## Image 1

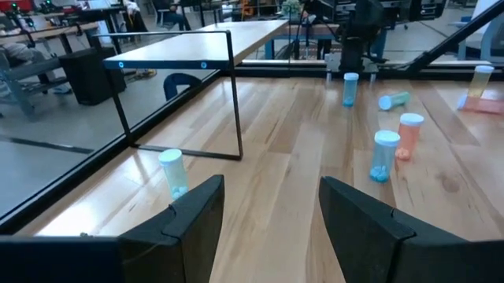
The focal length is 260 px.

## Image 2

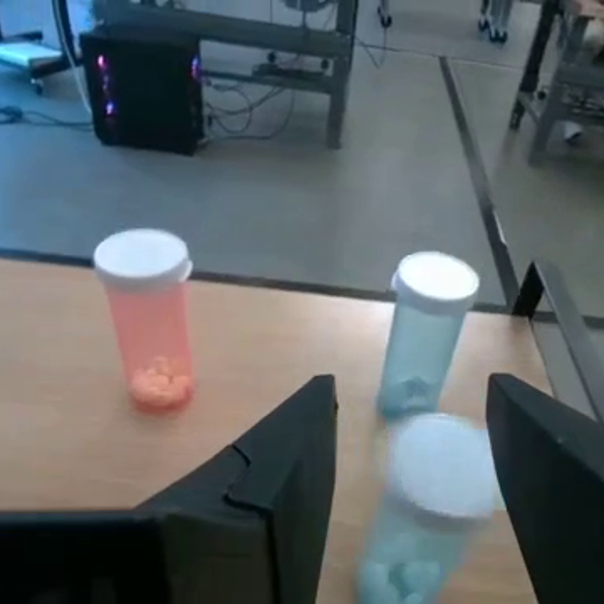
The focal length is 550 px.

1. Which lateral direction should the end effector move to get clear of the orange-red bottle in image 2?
Right
